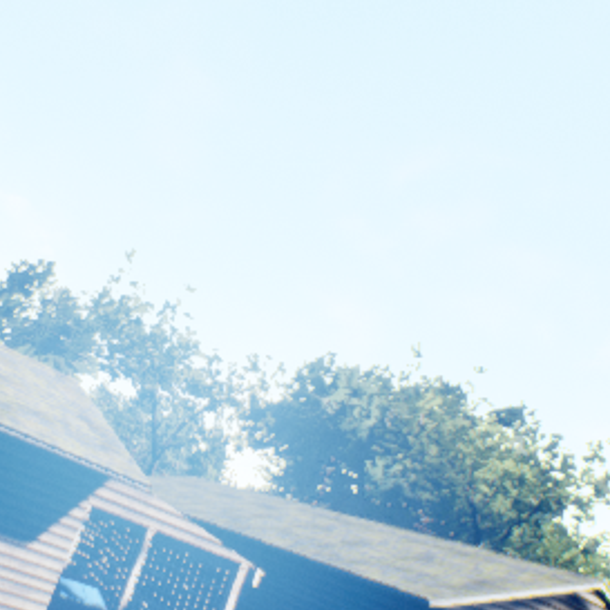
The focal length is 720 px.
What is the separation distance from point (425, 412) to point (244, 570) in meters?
63.1

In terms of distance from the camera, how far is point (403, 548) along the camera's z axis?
22223 mm

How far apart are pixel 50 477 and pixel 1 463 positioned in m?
1.11

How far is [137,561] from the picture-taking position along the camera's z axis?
20.5 metres

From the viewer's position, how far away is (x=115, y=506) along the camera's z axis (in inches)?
591

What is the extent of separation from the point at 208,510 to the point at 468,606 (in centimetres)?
1062

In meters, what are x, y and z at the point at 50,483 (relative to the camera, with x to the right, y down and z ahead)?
(-5.37, 3.79, 14.10)

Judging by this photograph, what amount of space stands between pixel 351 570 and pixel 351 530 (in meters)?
6.28

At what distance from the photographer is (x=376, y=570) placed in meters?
18.7

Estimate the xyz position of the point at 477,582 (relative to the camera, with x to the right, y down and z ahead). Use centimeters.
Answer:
(413, 703, 1870)

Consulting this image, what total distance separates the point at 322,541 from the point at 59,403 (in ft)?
32.3

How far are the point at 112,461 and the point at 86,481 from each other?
1.00 meters

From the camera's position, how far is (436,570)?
1951 centimetres

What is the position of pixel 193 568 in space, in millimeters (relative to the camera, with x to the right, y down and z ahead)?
(-4100, 9573, 24936)

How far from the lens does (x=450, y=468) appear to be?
74.7 m

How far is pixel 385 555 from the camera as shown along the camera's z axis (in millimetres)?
20877

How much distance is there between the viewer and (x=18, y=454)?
13716 mm

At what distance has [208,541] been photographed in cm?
1649
